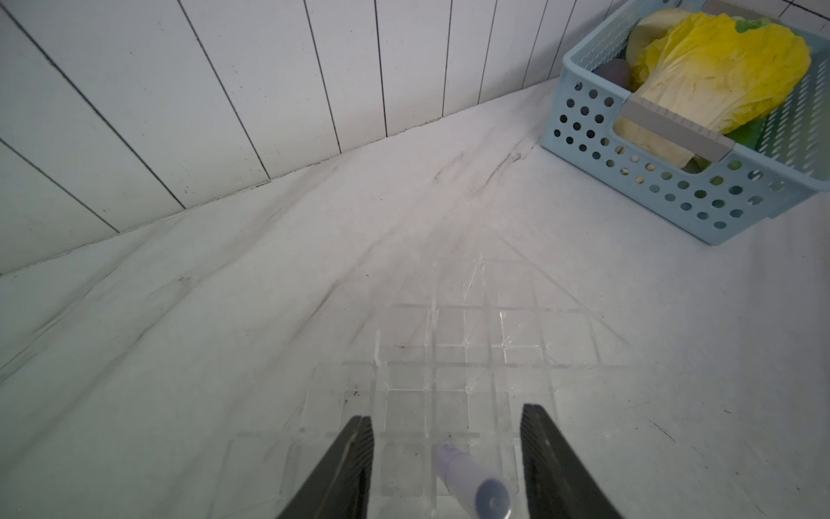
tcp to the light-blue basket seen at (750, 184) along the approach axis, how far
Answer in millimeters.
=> 150 millimeters ahead.
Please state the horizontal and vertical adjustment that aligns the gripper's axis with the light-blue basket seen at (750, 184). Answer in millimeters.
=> The sideways and vertical offset from the gripper's axis to the light-blue basket seen at (750, 184) is 233 millimeters right and 39 millimeters up.
